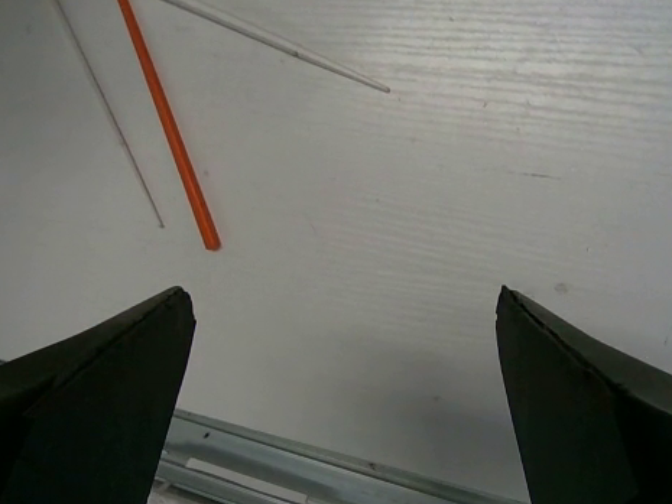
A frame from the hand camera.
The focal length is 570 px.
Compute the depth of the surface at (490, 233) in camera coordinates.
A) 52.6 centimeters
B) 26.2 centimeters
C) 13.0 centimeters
B) 26.2 centimeters

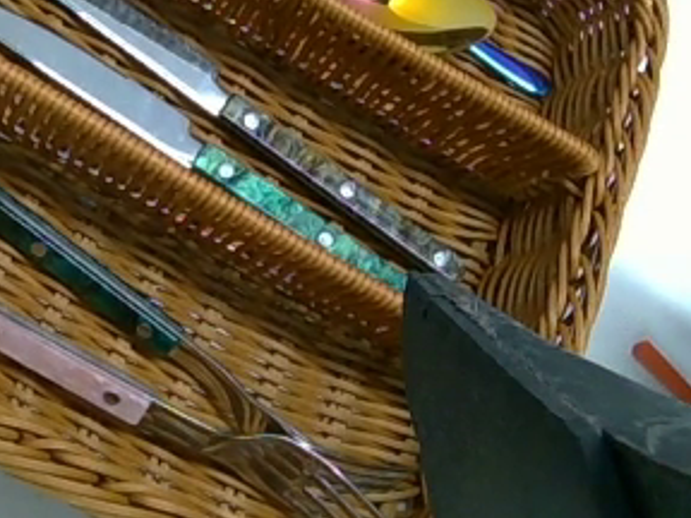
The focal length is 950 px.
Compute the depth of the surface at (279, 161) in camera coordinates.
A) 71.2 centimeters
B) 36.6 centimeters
B) 36.6 centimeters

